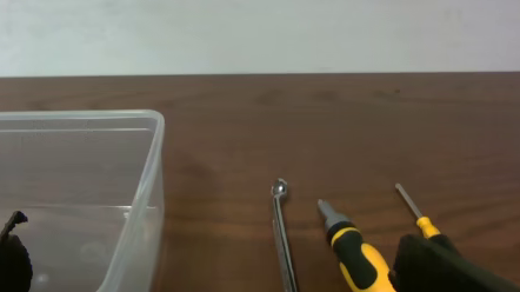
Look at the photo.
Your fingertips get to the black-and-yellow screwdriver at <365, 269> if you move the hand 10.4 cm to the right, 12.0 cm down and 12.0 cm forward.
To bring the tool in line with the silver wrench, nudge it right.
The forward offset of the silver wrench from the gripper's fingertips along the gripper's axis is 24.5 cm.
